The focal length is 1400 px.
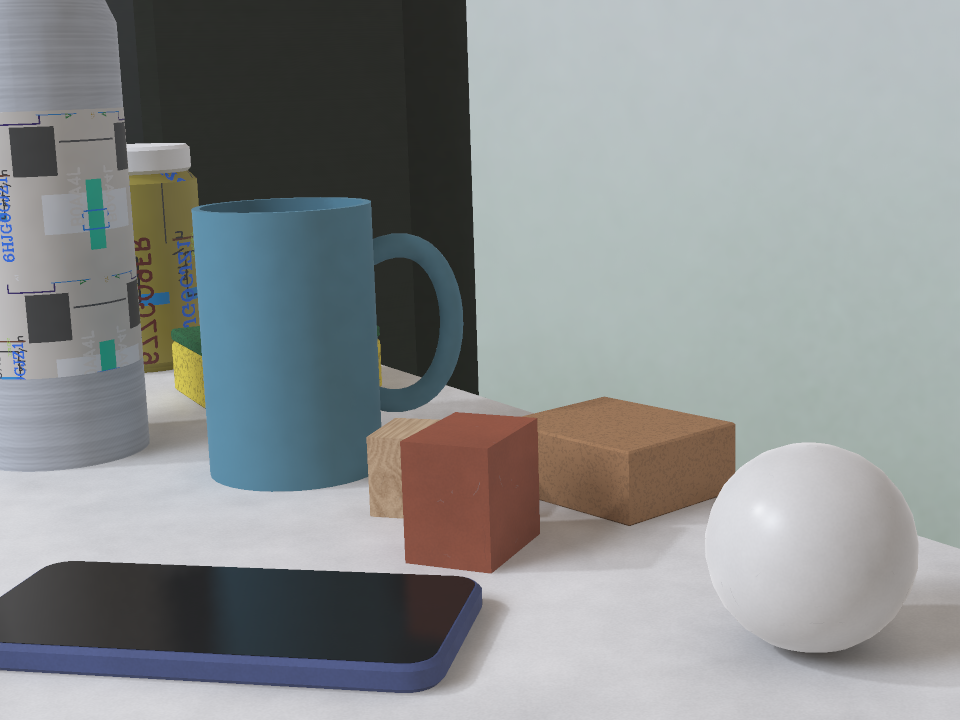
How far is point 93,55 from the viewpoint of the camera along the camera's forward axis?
58.0cm

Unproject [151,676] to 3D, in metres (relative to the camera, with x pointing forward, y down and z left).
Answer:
(0.379, 0.085, 0.089)

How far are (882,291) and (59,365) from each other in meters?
0.523

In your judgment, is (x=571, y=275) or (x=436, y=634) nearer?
(x=436, y=634)

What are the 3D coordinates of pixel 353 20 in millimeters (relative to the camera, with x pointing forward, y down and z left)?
(2985, -722, 269)

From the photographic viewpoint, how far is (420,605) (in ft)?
1.330

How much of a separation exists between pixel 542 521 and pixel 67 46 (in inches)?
10.76

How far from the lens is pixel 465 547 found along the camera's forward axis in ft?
1.495

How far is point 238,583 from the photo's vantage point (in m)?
0.428

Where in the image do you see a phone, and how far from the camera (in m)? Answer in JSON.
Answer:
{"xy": [238, 625], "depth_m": 0.395}

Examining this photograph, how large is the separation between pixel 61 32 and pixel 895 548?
15.33 inches

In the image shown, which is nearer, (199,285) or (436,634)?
(436,634)

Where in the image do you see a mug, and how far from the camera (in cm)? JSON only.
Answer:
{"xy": [302, 338], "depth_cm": 54.3}

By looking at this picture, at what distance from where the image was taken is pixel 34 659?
0.385 metres

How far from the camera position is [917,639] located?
1.281ft

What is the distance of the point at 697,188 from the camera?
1018 millimetres

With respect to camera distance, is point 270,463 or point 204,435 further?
point 204,435

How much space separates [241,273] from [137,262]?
0.854 feet

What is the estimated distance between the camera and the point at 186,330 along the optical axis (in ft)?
2.404
